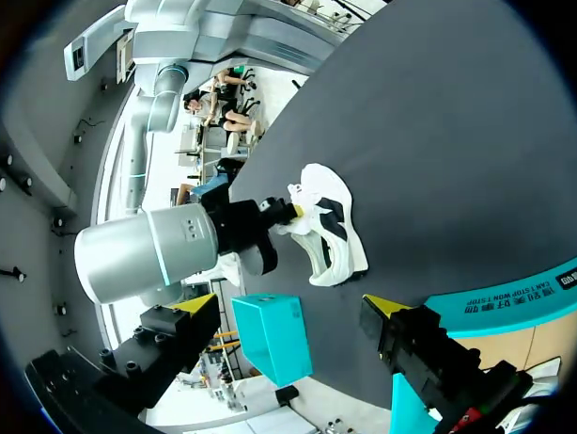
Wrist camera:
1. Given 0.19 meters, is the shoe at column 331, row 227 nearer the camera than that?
No
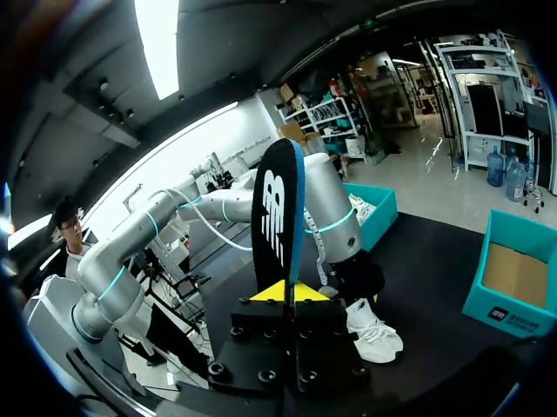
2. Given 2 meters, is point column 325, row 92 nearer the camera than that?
No
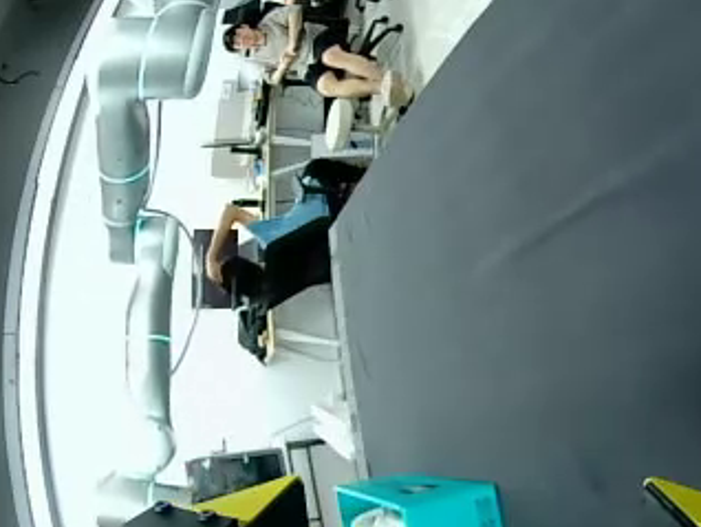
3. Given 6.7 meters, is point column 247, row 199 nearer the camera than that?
Yes
